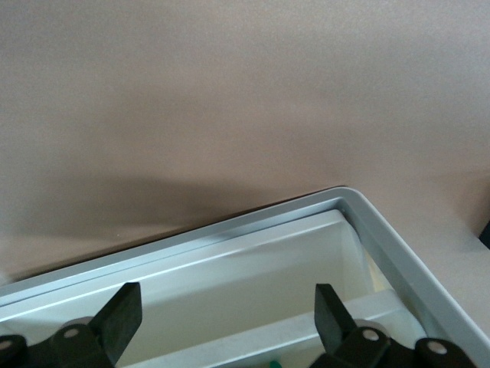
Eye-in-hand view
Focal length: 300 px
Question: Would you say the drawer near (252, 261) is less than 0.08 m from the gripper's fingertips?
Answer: yes

